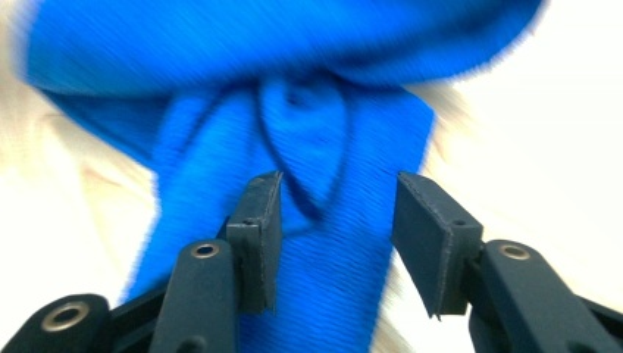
The distance between the lens and the spot at pixel (384,118) is 12.6 cm.
Relative to the camera, the cloth at (294,111) sits at a depth of 12.0 cm.
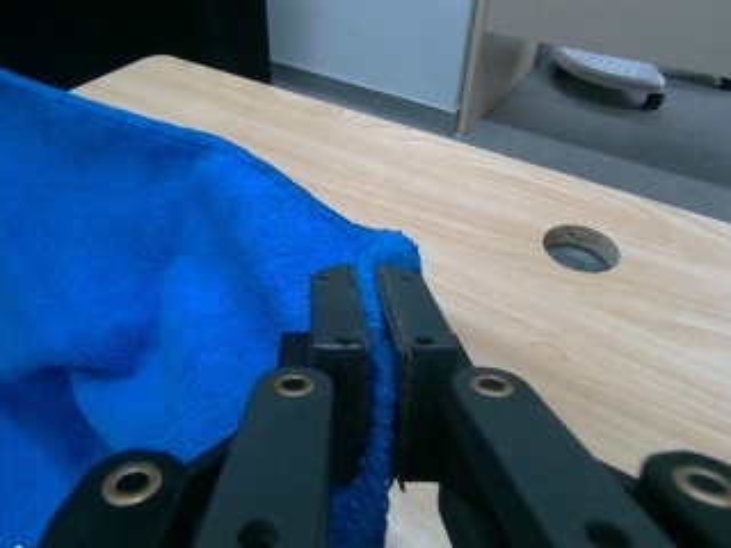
The distance between the lens and the spot at pixel (691,129) is 161.1 cm.
Relative to the camera, the spot at pixel (601,49) sits at a depth of 128.9 cm.
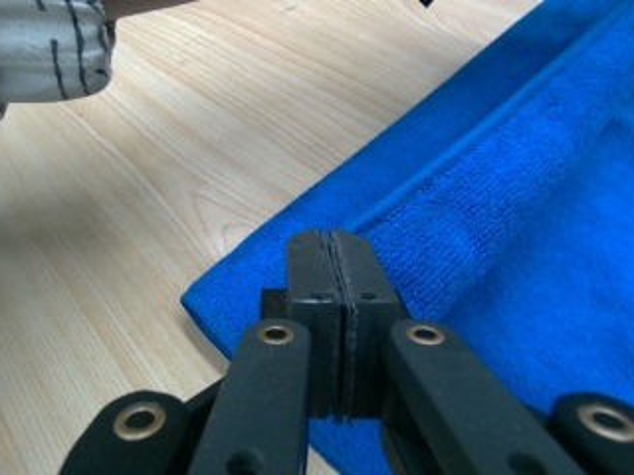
The distance between the lens and the spot at pixel (563,349) is 17.0 cm.
Relative to the camera, the spot at pixel (183,56) sits at a depth of 30.9 cm.
